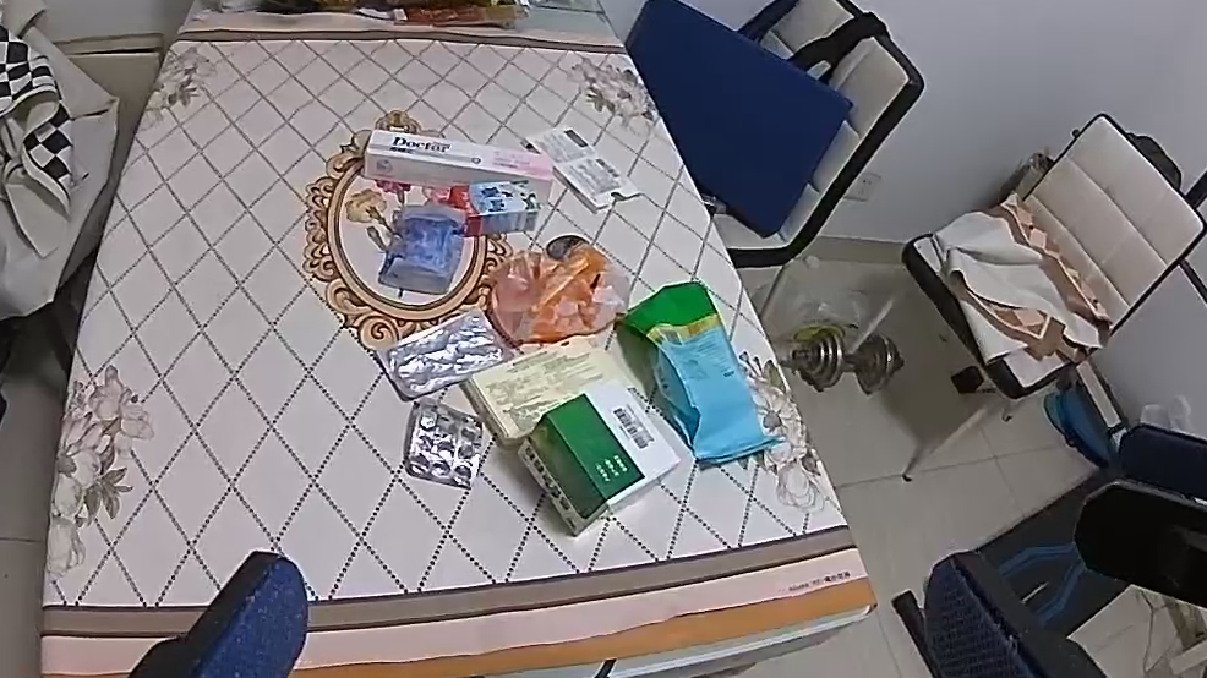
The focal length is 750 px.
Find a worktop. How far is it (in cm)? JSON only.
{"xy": [239, 290], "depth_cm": 64.6}
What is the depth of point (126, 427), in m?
0.526
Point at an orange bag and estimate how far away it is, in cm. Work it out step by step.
Location: (553, 295)
Endpoints: (488, 312), (615, 275)
Size in the image = √((615 - 488)² + (312 - 275)²) = 132 px
Actual size ≈ 12.6 cm
Depth = focal length × actual size / size in the image = 750 × 12.6 / 132 = 71.6 cm
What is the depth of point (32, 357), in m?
1.247
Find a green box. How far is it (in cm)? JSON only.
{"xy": [602, 460], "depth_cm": 55.0}
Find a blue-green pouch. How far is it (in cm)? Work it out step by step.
Location: (698, 370)
Endpoints: (659, 290), (729, 461)
Size in the image = √((729 - 659)² + (461 - 290)²) = 185 px
Actual size ≈ 17.8 cm
Depth = focal length × actual size / size in the image = 750 × 17.8 / 185 = 72.2 cm
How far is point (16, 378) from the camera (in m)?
1.207
